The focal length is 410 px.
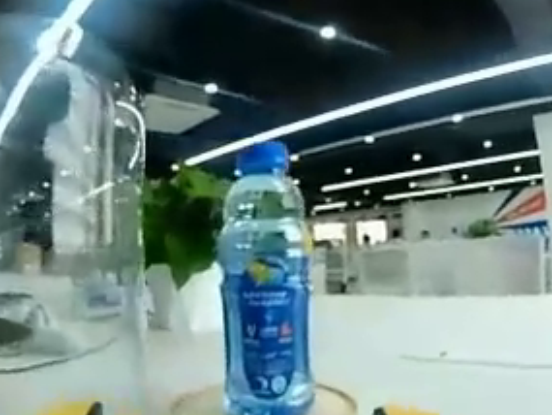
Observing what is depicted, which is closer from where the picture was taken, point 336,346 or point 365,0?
point 336,346

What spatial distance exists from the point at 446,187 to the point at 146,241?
4.936 metres

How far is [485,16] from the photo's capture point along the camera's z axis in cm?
294.0

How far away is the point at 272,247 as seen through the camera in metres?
0.276

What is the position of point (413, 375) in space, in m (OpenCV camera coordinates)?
(0.155, 0.183, 0.408)

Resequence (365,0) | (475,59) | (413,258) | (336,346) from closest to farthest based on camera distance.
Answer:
1. (336,346)
2. (413,258)
3. (365,0)
4. (475,59)

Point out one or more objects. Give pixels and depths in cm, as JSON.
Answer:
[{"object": "potted plant", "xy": [179, 229], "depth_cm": 68.9}]

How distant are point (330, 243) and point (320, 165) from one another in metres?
1.056

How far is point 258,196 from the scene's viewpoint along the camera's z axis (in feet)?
0.941

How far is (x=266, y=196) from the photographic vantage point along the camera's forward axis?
28.7cm

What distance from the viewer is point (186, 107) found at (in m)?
4.199

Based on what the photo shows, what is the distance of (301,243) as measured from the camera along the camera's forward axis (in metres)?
0.289

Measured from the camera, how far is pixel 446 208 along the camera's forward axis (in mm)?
4949

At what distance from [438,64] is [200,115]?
2.595 metres

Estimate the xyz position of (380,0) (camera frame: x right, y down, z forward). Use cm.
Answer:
(86.2, -163.4, 289.9)

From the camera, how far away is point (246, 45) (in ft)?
11.331

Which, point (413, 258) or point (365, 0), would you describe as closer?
point (413, 258)

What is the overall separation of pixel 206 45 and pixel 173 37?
1.013 ft
